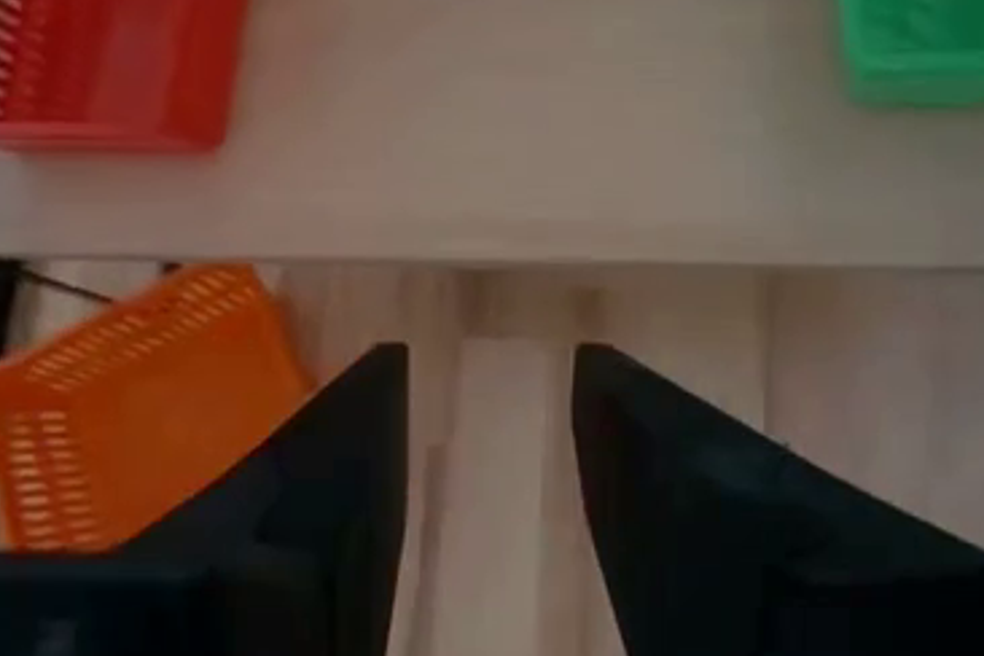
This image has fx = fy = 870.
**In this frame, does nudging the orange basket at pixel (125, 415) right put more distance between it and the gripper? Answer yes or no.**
no

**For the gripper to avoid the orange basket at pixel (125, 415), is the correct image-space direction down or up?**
up

